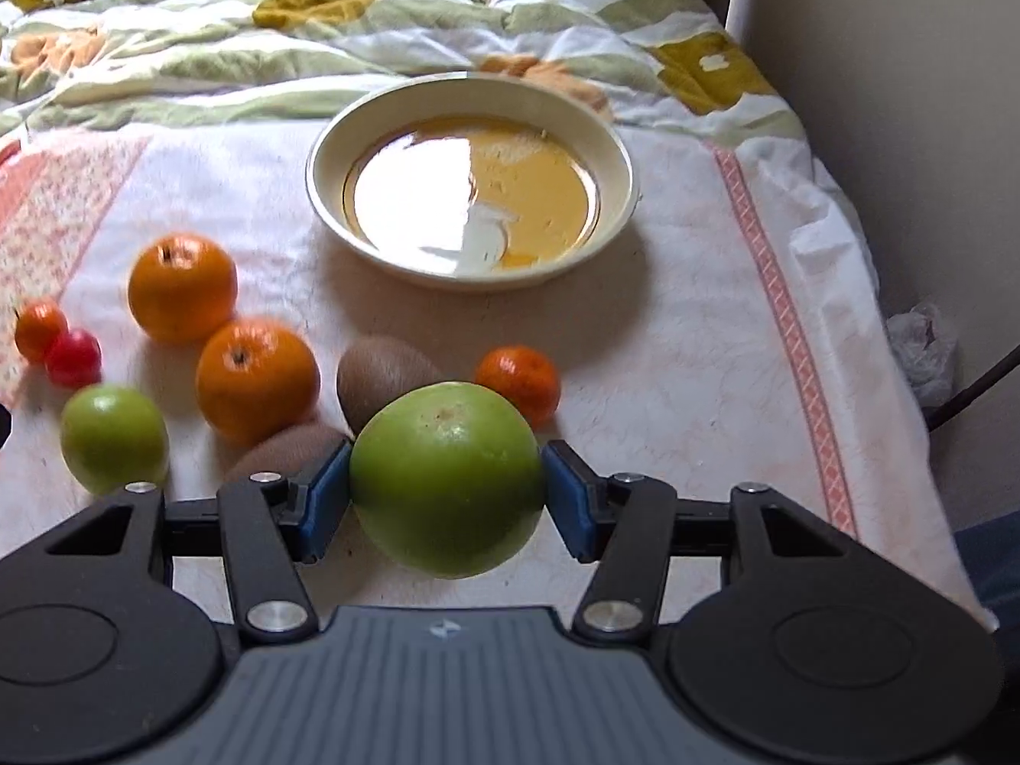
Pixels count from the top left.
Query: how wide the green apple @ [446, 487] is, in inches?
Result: 1.7 inches
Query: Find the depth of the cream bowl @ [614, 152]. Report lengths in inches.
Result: 13.4 inches
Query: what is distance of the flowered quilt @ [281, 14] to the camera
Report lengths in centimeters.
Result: 88.1 centimeters
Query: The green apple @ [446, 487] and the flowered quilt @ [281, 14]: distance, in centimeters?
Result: 99.5 centimeters
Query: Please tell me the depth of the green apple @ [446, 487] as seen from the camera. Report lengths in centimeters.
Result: 11.4 centimeters
